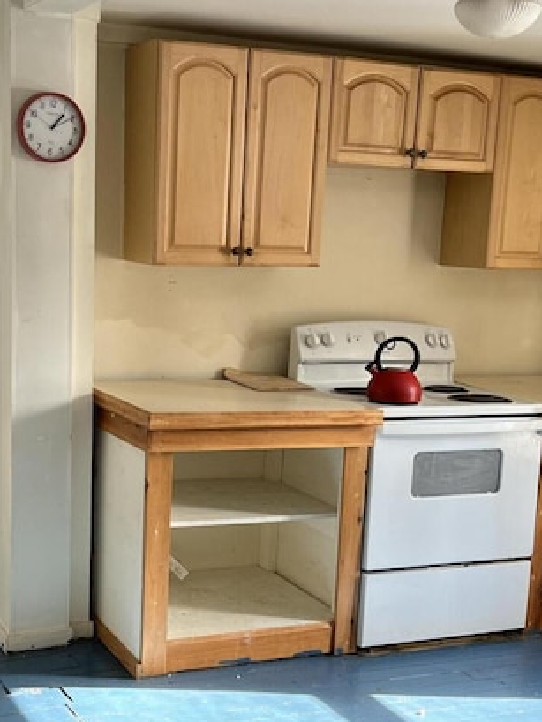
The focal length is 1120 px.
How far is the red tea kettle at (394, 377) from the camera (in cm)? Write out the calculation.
Edge pixels: (394, 335), (394, 406)
Real size ≈ 26.1 cm
Apparent size = 406 - 335 = 71 px
Depth = focal length · real size / apparent size = 1120 · 26.1 / 71 = 411.7 cm
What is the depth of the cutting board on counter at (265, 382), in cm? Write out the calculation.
Edge pixels: (221, 377), (311, 389)
Real size ≈ 36.2 cm
Apparent size = √((311 - 221)² + (389 - 377)²) = 91 px
Depth = focal length · real size / apparent size = 1120 · 36.2 / 91 = 445.5 cm
